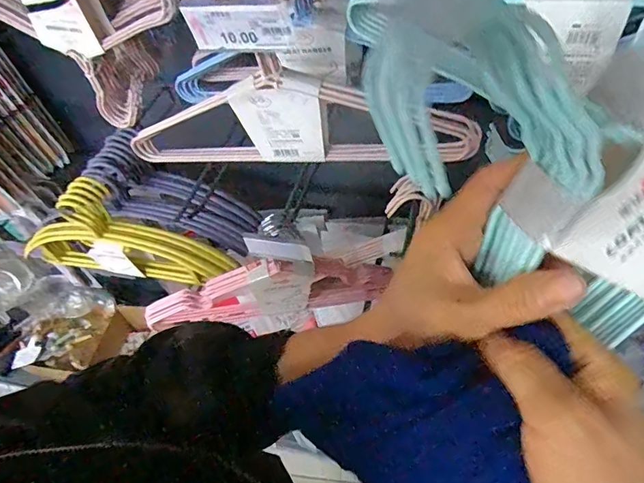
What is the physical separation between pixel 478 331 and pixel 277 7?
0.29 meters

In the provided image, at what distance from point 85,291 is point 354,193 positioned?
3.000ft

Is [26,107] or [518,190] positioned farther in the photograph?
[26,107]

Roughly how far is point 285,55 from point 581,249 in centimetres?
45.8

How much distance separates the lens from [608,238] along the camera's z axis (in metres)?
0.20

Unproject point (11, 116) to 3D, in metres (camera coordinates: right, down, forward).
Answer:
(-0.597, -0.238, 0.932)

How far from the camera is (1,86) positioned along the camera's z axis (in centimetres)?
88.7

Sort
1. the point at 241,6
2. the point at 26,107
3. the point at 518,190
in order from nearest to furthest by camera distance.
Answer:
1. the point at 518,190
2. the point at 241,6
3. the point at 26,107

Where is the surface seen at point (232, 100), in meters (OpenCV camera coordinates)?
(-0.094, -0.150, 0.504)

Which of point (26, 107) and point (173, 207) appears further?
point (26, 107)

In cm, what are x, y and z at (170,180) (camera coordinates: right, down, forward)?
(-25.8, -10.3, 80.2)

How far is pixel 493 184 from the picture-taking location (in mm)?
224

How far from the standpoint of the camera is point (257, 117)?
0.52m

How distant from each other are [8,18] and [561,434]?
696mm

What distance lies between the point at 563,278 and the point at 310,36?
0.47 metres

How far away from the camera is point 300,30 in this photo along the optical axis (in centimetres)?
55.1

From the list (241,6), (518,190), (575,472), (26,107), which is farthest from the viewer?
(26,107)

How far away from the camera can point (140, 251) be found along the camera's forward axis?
2.549ft

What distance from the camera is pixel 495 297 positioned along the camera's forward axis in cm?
20.8

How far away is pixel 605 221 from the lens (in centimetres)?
19.1

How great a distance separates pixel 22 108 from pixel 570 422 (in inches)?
42.93

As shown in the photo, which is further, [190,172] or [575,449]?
[190,172]

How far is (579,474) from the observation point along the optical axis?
0.16m
